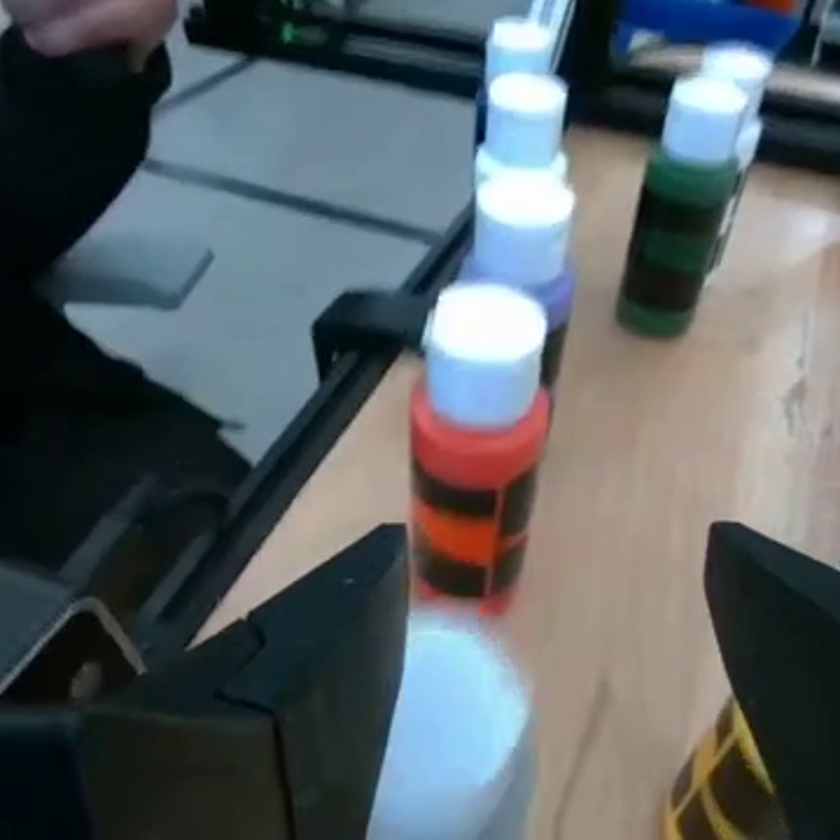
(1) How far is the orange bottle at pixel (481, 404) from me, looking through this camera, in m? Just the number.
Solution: 0.166
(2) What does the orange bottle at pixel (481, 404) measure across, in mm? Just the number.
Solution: 31
